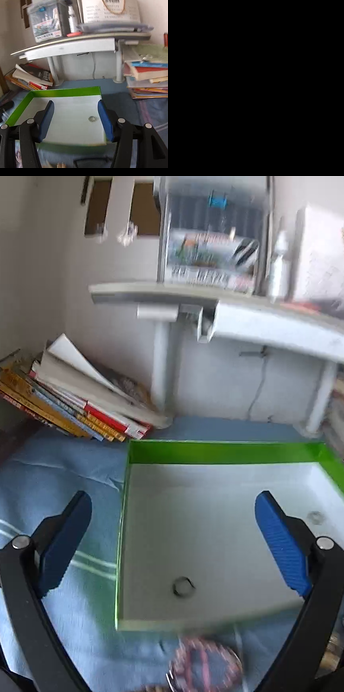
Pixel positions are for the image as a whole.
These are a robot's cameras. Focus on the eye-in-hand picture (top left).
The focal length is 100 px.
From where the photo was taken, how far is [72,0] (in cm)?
33.9

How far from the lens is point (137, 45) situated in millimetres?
352

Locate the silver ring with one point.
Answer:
(92, 118)

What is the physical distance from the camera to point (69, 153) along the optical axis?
194mm

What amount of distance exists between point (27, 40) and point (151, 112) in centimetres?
73.5

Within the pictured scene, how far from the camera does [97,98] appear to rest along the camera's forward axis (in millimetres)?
334

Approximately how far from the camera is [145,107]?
0.281 m

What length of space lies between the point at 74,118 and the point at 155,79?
29.0 cm

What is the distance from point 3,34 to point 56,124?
2.033 ft

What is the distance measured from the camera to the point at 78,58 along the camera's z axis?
1.706 feet

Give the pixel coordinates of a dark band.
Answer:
(89, 158)

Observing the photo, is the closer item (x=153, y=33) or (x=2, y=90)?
(x=153, y=33)

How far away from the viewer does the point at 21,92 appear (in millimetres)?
483

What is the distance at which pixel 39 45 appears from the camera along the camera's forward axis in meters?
0.229

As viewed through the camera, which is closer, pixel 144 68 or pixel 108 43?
pixel 108 43

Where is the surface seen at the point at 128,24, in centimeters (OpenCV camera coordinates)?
(12.3, -15.5, 20.2)

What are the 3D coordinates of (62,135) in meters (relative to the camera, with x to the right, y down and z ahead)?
(-0.059, 0.147, 0.243)

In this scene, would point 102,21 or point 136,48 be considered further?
point 136,48

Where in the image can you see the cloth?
(164, 113)

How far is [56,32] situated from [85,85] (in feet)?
0.978
